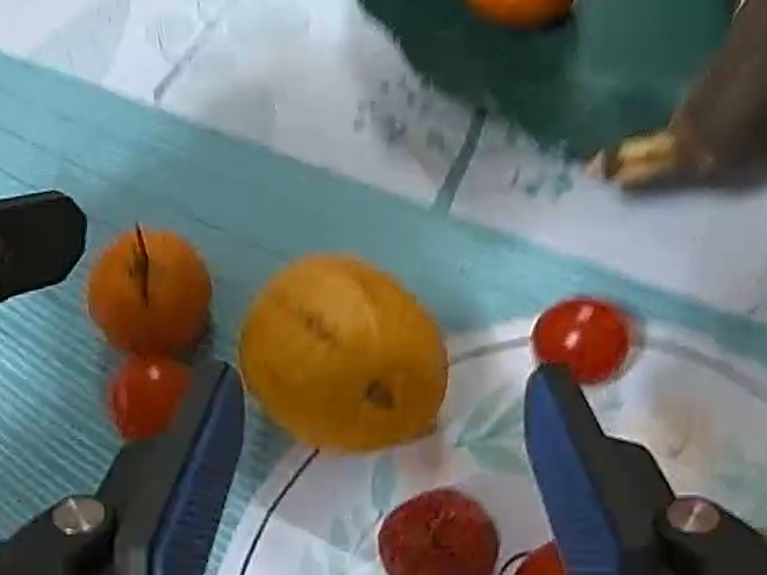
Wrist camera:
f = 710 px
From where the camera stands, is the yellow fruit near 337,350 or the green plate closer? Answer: the yellow fruit
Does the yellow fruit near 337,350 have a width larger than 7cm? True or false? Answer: false
